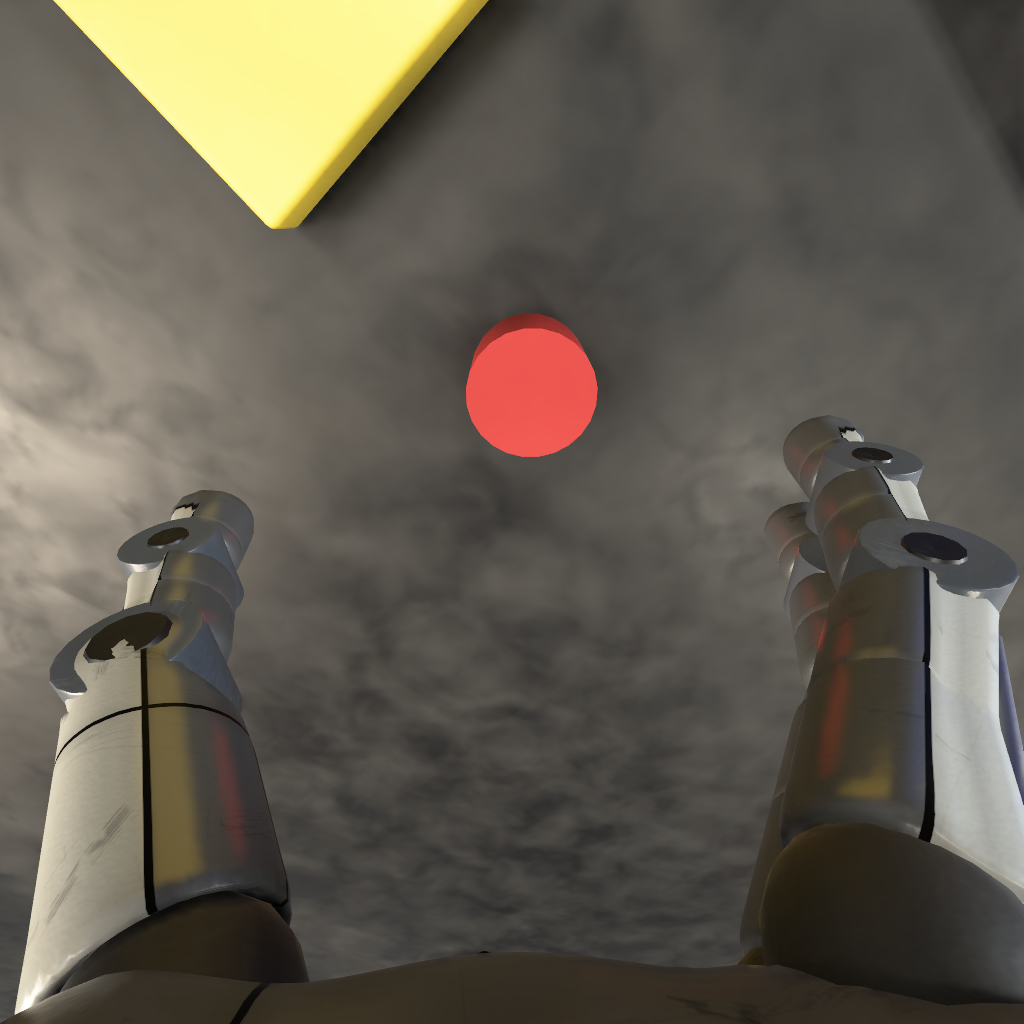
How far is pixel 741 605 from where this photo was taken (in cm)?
27.3

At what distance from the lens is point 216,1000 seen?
0.111 ft

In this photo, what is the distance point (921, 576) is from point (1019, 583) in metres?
0.299

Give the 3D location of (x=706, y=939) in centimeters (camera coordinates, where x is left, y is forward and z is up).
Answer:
(-18.9, 48.9, -41.6)

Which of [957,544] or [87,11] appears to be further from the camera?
[87,11]

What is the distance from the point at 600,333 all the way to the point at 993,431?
0.598ft

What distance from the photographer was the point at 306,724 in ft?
1.063

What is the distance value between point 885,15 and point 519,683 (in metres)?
0.316

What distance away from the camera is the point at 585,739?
1.088ft

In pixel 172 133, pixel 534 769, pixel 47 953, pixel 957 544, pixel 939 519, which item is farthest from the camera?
pixel 534 769

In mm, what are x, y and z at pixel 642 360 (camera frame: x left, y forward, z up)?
(-54, 206, 62)

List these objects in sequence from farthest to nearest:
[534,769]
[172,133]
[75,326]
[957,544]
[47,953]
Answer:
[534,769] → [75,326] → [172,133] → [957,544] → [47,953]

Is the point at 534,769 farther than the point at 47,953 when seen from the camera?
Yes

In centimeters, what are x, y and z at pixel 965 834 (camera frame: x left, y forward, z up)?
(-3.4, 3.8, -2.4)

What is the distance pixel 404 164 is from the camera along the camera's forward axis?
0.172 metres

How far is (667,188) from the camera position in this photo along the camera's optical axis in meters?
0.176

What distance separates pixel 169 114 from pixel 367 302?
0.074m

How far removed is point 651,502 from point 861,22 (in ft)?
0.571

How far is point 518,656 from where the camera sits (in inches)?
11.52

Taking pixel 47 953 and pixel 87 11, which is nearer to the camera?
pixel 47 953

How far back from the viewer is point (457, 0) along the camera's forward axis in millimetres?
136

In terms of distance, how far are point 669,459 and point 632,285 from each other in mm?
77

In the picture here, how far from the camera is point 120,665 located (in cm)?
7.0
